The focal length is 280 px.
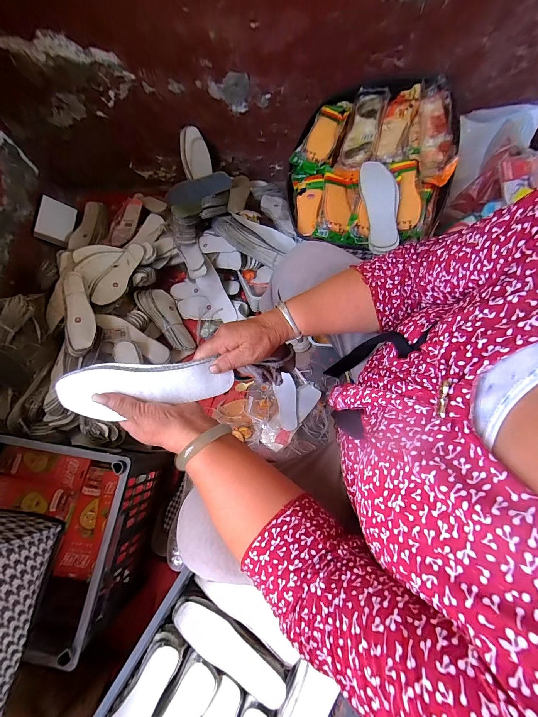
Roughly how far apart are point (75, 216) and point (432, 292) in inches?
50.74

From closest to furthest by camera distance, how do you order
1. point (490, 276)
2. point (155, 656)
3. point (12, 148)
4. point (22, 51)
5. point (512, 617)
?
1. point (512, 617)
2. point (490, 276)
3. point (155, 656)
4. point (22, 51)
5. point (12, 148)

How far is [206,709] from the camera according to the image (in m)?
0.50

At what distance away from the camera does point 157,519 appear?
729 millimetres

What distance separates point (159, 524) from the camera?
2.376 ft

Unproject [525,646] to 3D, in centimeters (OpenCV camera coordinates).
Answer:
(12.0, 13.5, 13.1)

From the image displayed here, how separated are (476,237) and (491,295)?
7.0 centimetres

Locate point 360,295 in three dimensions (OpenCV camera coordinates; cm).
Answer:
(11.6, -7.9, 35.1)

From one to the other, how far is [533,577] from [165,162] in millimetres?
1311

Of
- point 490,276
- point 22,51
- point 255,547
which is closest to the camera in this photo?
point 490,276

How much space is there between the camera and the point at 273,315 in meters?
0.35

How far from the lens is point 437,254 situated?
0.31 meters

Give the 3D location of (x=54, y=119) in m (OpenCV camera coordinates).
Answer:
(-0.675, -0.750, 0.875)

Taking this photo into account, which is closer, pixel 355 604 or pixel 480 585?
pixel 480 585

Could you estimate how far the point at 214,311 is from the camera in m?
0.89

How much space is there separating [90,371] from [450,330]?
38.6cm

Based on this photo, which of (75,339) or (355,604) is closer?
(355,604)

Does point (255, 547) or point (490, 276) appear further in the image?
point (255, 547)

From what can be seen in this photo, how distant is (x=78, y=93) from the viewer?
32.06 inches

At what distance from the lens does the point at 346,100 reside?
0.70 meters

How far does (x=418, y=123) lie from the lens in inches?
24.92

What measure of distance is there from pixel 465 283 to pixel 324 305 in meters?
0.15

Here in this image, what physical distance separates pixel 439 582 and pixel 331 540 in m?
0.12
